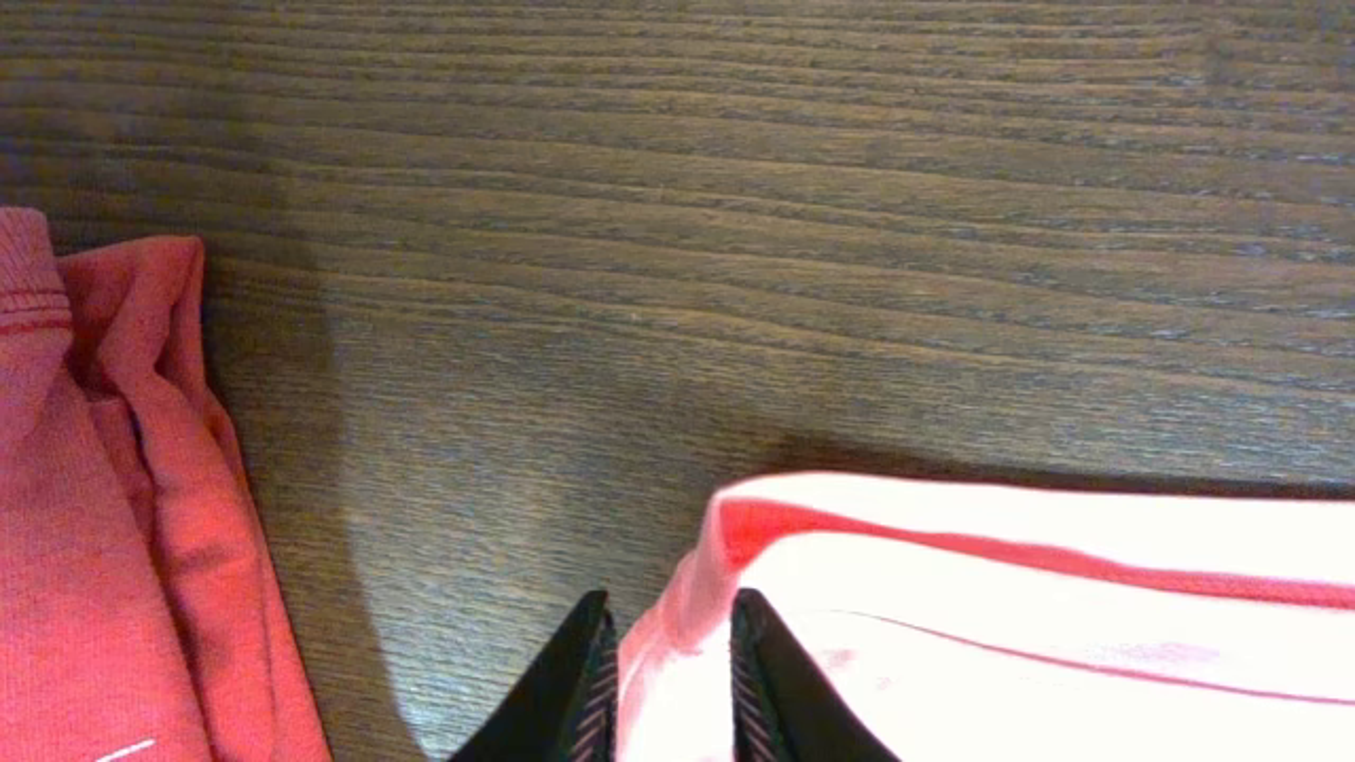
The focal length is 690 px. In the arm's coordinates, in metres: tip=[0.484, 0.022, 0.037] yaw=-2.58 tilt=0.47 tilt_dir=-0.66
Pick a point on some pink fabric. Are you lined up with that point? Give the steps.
Pink fabric: at (153, 674)
Spot straight below the gripper: (707, 557)
Offset right in the picture ≈ -0.100 m
Offset up in the picture ≈ -0.021 m
Picture right, in the arm's axes = (cos(yaw), sin(yaw)) = (cos(-2.58), sin(-2.58)) = (-0.846, -0.533)
Picture up, in the arm's axes = (-sin(yaw), cos(yaw)) = (0.533, -0.846)
Move = offset right × picture right + offset up × picture up = -0.100 × (-0.846, -0.533) + (-0.021) × (0.533, -0.846) = (0.073, 0.071) m
New position = tip + move = (0.484, 0.022) + (0.073, 0.071) = (0.557, 0.093) m
Length of the move = √(0.073² + 0.071²) = 0.102 m
Lined up (within 0.02 m)? 0.102 ≥ 0.02, so no
